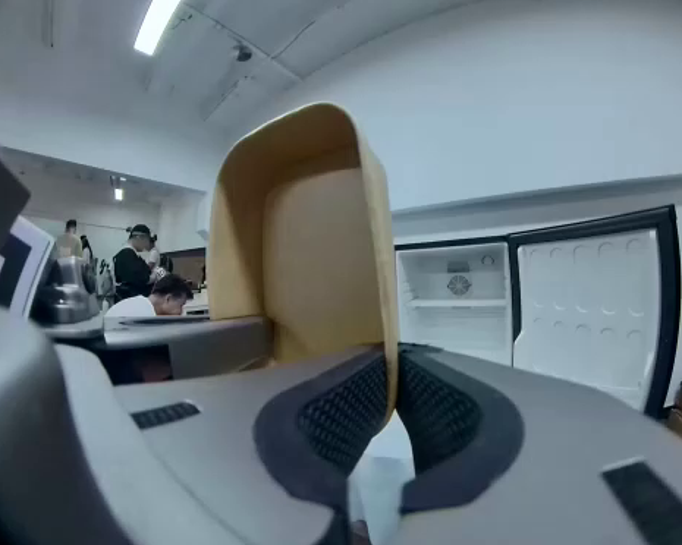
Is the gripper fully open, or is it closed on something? The gripper is closed on the edge of a brown container.
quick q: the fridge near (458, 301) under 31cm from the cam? no
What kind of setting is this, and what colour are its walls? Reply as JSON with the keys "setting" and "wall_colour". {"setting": "indoor room", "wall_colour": "white"}
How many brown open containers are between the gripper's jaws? Just one
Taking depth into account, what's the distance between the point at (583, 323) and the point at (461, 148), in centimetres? 108.6cm
